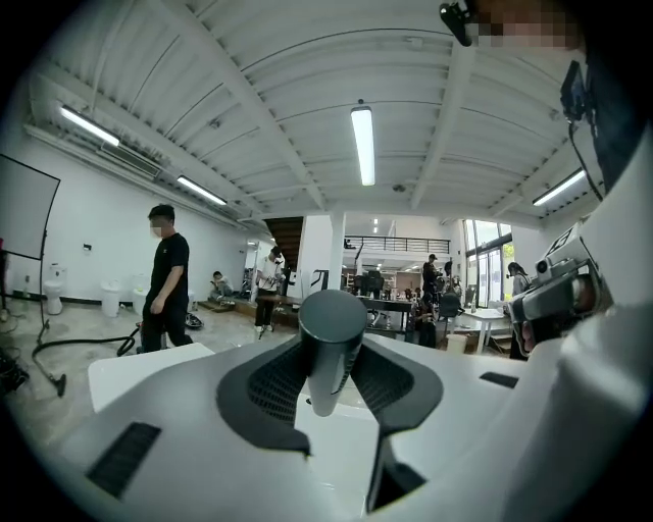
[request] Give me the range from the camera to the point at (204, 151). Give it in cm. Round it.
[reply] 184 cm
[request] Compute the depth of the point at (245, 262) in camera coordinates. Give it in cm. Round it.
[reply] 523 cm
[request] Depth estimate for the point at (236, 178), please. Give it in cm. Round it.
[reply] 272 cm
[request] How far does the point at (211, 229) lie from the point of view of this shot in cm? Round it.
[reply] 384 cm
[request] If I'm looking through this camera, how far away is the point at (288, 228) in cm? Round it.
[reply] 463 cm
[request] Determine the distance from the point at (245, 262) to the point at (264, 123). Give it in cm. Round it.
[reply] 477 cm
[request] What's the as-the-crow-flies distance from the point at (211, 229) to the point at (236, 178) in cm? Round it.
[reply] 202 cm
